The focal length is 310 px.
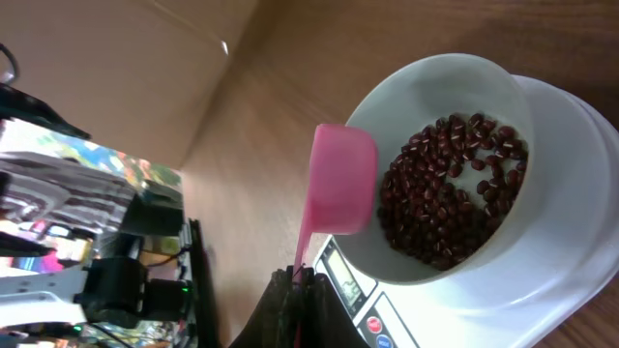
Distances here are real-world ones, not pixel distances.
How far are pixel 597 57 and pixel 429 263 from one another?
155mm

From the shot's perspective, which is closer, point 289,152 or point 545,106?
point 545,106

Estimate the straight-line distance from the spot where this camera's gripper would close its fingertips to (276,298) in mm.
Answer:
22

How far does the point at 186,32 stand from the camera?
0.813 m

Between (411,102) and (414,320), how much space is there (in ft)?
0.449

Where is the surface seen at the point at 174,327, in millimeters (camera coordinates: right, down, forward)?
(-206, 239, 485)

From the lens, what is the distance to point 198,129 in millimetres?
941

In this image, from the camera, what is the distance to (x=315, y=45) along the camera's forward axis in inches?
18.99

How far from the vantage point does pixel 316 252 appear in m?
0.329

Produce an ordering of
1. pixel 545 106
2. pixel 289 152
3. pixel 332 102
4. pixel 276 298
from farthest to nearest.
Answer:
pixel 289 152 → pixel 332 102 → pixel 545 106 → pixel 276 298

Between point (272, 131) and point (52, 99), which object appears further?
point (52, 99)

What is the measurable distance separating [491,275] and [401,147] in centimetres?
9.6

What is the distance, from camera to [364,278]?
0.242 metres

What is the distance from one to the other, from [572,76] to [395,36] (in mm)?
184

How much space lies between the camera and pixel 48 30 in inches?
28.07

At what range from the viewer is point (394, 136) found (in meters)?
0.214

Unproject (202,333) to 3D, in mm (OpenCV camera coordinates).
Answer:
(-150, 230, 447)

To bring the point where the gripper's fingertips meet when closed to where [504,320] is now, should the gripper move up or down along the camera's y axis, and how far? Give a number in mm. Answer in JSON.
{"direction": "down", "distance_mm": 39}

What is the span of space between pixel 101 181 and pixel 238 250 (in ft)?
4.552

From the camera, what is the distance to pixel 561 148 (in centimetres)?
14.5

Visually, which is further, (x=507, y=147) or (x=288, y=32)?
(x=288, y=32)

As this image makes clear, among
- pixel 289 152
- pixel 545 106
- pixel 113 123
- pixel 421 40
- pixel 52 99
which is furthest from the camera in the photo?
pixel 113 123

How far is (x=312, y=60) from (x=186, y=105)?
0.570m

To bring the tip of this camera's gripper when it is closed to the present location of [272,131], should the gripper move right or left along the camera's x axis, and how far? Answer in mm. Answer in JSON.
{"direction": "left", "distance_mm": 56}

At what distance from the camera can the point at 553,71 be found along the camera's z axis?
0.649 ft

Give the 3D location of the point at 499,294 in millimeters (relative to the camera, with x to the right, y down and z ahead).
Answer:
(94, 59, 152)

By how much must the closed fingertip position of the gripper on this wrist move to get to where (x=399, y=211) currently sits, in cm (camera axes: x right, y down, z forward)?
(6.0, -1.1, 10.6)
